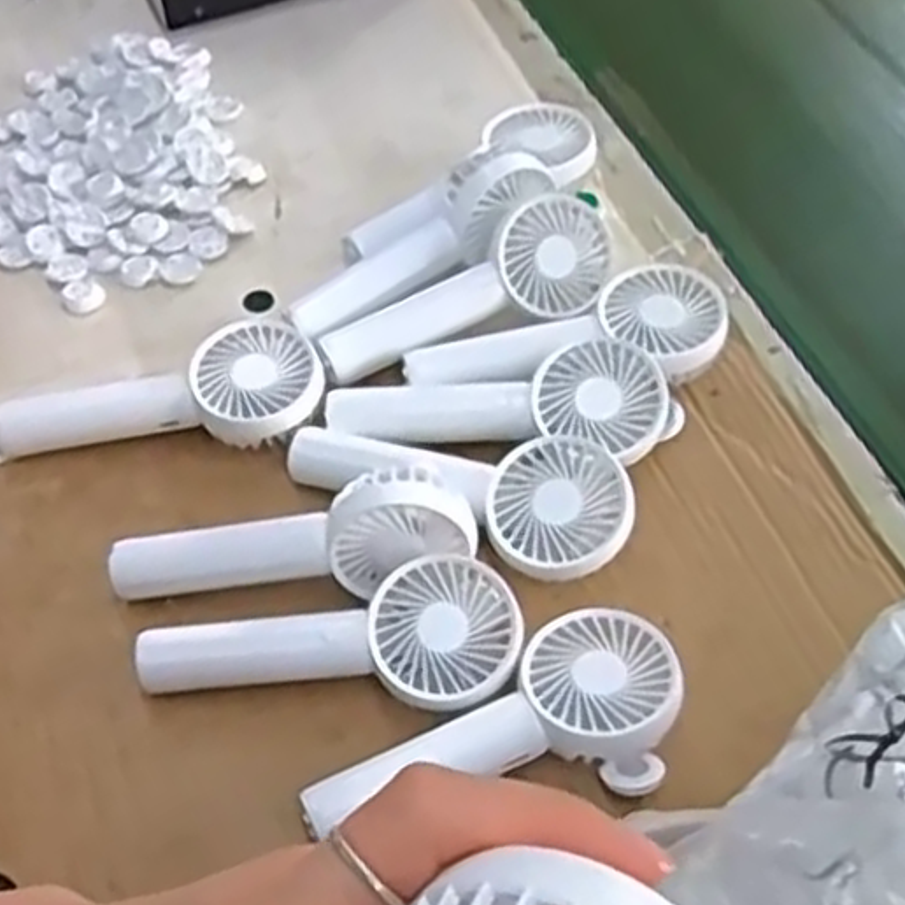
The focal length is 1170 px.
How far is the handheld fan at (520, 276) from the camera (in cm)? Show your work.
Endpoints: (318, 352), (610, 235)
True size ~ 14.4 cm
Size in the image = sqrt((610 - 318)**2 + (352 - 235)**2) = 315 px
Depth = focal length * true size / size in the image = 1170 * 14.4 / 315 = 53.5 cm
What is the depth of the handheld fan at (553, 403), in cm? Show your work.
Endpoints: (328, 394), (669, 430)
True size ~ 15.1 cm
Size in the image = sqrt((669 - 328)**2 + (430 - 394)**2) = 343 px
Depth = focal length * true size / size in the image = 1170 * 15.1 / 343 = 51.5 cm
